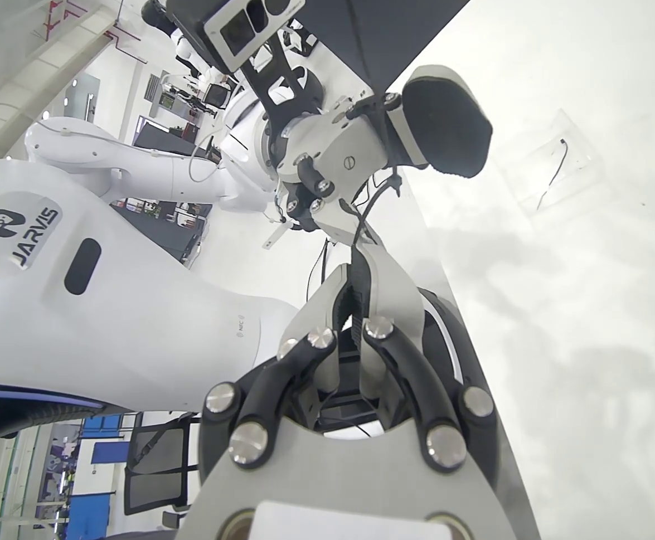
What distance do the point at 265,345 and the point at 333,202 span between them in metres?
0.37

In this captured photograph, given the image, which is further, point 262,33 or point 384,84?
point 384,84

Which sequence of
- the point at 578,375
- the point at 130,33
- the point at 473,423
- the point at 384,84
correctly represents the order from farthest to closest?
the point at 130,33 > the point at 384,84 > the point at 578,375 > the point at 473,423

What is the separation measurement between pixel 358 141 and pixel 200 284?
0.39m

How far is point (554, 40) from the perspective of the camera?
339mm

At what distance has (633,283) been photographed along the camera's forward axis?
23.0cm

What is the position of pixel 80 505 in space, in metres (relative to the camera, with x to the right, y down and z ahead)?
(-3.669, 3.491, 3.757)

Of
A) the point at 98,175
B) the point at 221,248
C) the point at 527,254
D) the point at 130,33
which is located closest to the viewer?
the point at 527,254

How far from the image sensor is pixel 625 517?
0.19 meters

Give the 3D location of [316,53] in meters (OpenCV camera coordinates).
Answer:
(-0.105, -2.525, 2.999)

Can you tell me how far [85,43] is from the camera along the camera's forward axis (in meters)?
4.91

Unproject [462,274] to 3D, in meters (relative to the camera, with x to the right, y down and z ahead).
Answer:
(0.196, 0.006, 0.370)

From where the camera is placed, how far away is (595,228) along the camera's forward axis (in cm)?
26.4

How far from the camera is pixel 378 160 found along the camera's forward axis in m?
0.18

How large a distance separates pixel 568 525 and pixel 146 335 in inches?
19.75

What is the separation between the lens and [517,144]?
35.2cm

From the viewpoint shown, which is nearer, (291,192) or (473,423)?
(473,423)

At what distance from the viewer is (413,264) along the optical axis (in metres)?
1.28

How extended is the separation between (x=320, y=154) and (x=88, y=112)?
7.81 m

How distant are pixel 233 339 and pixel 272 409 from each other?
0.41m

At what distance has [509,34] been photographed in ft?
1.32

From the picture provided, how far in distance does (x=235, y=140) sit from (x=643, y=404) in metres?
0.46
